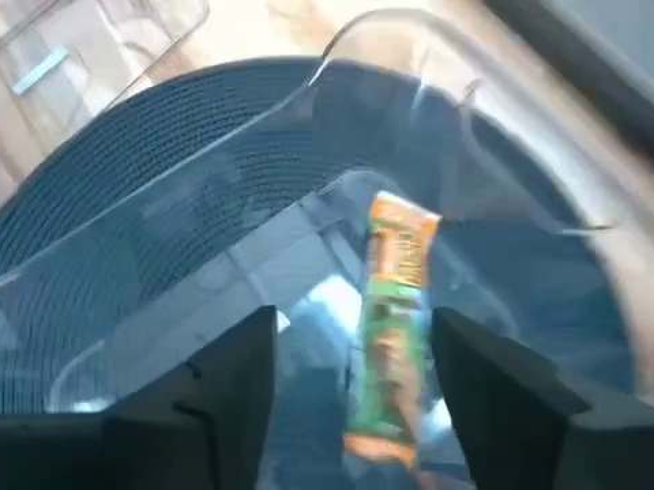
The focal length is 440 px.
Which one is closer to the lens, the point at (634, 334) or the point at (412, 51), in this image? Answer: The nearer one is the point at (634, 334).
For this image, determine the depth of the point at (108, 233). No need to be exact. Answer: The depth is 263 millimetres.
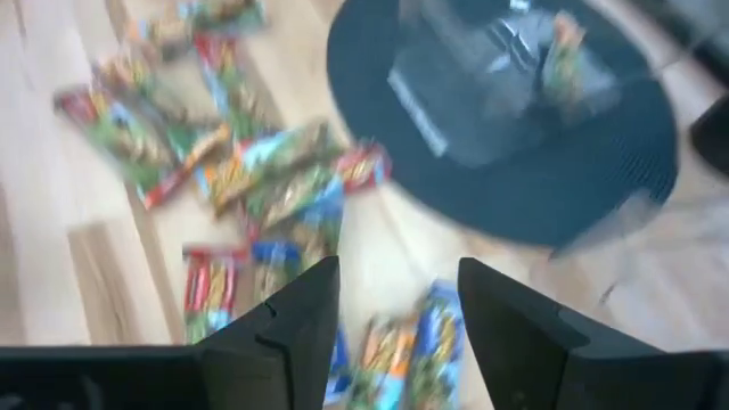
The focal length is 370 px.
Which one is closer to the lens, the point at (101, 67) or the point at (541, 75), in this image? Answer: The nearer one is the point at (101, 67).
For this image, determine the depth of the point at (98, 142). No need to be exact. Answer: The depth is 273 millimetres.
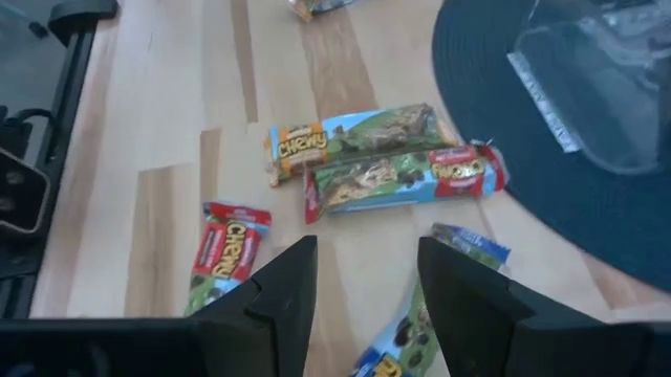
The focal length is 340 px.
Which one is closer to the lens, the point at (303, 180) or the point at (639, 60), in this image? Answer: The nearer one is the point at (303, 180).
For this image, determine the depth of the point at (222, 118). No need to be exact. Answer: The depth is 259 millimetres.
